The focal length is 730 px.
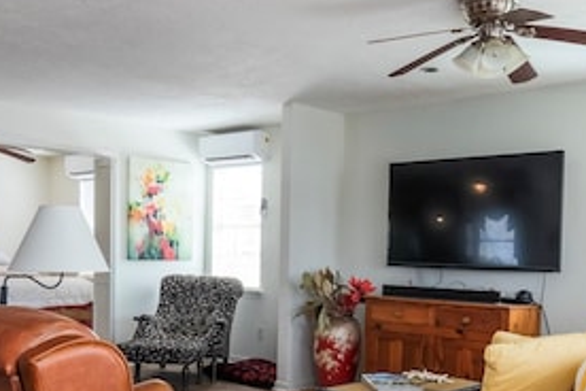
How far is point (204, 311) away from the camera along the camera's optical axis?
6333mm

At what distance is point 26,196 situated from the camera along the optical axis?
1077 cm

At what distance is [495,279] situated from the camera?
17.7 ft

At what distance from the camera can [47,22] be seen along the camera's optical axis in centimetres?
398

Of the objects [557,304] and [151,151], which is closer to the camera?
[557,304]

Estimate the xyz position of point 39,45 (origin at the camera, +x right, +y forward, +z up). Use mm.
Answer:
(-1512, 4435, 884)

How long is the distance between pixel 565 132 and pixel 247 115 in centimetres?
281

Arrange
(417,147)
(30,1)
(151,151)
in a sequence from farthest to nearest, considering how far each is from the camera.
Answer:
(151,151) → (417,147) → (30,1)

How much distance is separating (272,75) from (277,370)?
8.54 feet

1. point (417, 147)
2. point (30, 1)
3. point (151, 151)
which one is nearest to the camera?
point (30, 1)

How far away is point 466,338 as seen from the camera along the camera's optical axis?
500 cm

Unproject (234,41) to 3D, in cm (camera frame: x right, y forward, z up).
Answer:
(-33, 425, 88)

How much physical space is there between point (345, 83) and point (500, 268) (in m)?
1.75

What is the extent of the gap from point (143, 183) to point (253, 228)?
1154mm

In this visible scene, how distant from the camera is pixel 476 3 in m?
3.31

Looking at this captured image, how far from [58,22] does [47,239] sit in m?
1.19

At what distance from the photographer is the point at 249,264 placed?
285 inches

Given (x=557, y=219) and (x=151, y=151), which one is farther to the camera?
(x=151, y=151)

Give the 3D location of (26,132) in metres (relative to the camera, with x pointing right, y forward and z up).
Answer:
(-2.26, 6.27, 0.52)

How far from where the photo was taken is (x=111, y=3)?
12.0 ft

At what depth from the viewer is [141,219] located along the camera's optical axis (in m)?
7.00

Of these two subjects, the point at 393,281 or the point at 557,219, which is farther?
the point at 393,281

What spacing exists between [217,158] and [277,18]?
3576 mm
